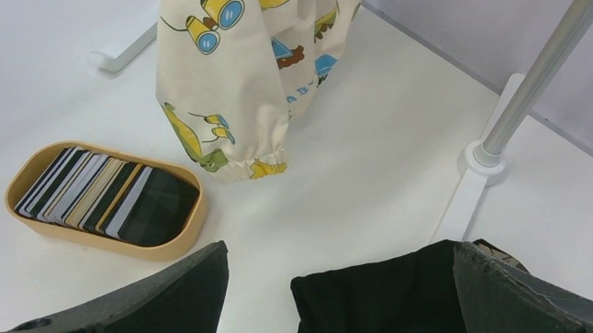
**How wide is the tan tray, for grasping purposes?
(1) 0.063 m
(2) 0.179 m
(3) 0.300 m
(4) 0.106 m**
4

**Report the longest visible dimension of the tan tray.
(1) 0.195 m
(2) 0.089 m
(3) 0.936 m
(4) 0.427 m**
1

